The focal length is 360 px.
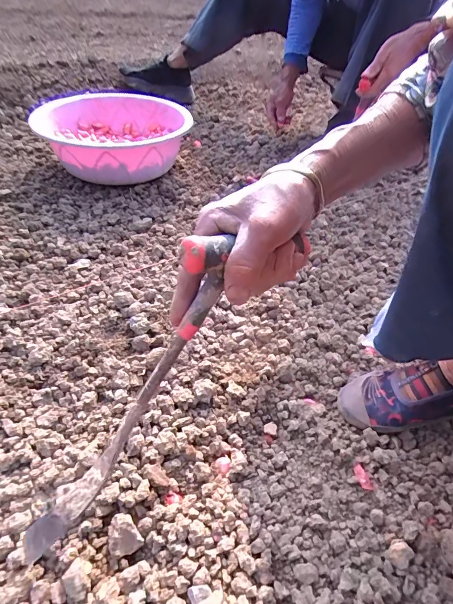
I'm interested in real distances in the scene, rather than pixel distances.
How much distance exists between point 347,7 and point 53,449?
4.487ft

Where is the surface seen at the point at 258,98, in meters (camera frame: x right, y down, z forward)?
(0.140, -0.876, 1.541)

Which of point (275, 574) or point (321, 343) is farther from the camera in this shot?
point (321, 343)

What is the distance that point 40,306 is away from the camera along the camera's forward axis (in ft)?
1.872

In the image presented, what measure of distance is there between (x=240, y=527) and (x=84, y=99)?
1.058 m

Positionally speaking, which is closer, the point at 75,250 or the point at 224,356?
the point at 224,356

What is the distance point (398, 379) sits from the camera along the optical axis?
0.487 metres

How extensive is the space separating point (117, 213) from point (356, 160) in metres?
0.606

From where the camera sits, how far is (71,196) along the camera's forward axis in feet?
2.716

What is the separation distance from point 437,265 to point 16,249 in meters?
0.687

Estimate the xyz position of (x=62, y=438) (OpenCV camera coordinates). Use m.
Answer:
(-0.199, 0.165, 0.432)

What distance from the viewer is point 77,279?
63.1cm

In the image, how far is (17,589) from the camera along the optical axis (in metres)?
0.319

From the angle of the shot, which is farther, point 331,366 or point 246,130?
point 246,130

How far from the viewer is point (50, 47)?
208.4 centimetres

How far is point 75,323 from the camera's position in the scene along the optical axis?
556 millimetres

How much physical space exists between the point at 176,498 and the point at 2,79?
1421mm

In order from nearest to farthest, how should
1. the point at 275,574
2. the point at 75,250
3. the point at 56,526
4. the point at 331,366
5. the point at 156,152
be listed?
the point at 56,526, the point at 275,574, the point at 331,366, the point at 75,250, the point at 156,152

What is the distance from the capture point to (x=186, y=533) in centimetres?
35.7

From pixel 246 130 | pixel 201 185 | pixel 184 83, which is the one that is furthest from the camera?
pixel 184 83

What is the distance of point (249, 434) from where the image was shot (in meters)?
0.449

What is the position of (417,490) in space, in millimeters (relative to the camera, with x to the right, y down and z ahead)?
(221, 218, 414)

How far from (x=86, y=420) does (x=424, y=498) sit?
1.356 ft
